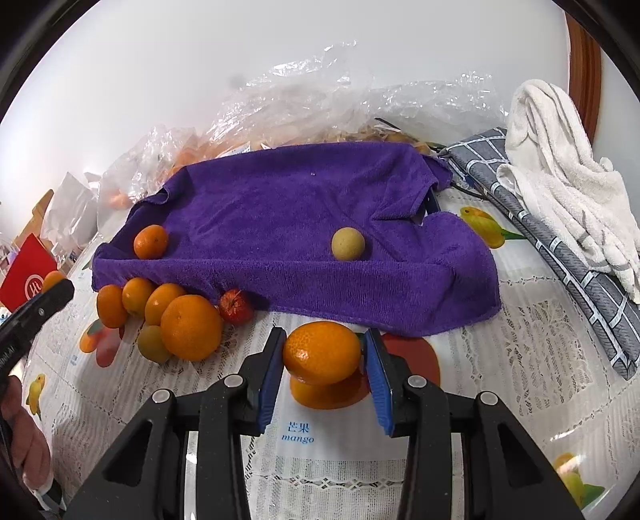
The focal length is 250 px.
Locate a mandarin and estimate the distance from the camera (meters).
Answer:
(322,354), 0.100 meters

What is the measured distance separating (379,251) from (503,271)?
10.4cm

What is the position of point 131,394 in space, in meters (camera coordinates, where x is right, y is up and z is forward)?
(-0.142, -0.090, 0.122)

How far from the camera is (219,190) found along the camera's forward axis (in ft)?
0.961

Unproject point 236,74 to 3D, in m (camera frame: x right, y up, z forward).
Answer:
(-0.146, 0.326, 0.291)

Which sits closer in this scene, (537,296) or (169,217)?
(537,296)

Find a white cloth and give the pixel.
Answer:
(560,180)

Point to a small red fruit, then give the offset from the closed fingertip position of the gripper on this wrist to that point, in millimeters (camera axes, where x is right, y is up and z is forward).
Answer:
[236,306], offset (-56, 15, 15)

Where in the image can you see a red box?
(30, 276)

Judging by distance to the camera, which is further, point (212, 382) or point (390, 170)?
point (390, 170)

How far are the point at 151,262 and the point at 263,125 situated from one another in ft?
0.846

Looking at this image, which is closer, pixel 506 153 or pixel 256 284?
pixel 256 284

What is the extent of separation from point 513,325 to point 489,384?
4.8 cm

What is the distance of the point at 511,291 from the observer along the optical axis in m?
0.144

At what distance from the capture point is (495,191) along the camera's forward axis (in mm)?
192

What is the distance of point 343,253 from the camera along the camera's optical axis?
0.167m

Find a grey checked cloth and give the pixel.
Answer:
[560, 256]

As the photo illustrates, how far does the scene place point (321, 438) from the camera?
0.104 m

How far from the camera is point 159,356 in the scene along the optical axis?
0.133 m

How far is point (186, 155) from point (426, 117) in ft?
1.152

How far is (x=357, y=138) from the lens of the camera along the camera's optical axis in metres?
0.271

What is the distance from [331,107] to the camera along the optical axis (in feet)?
0.914
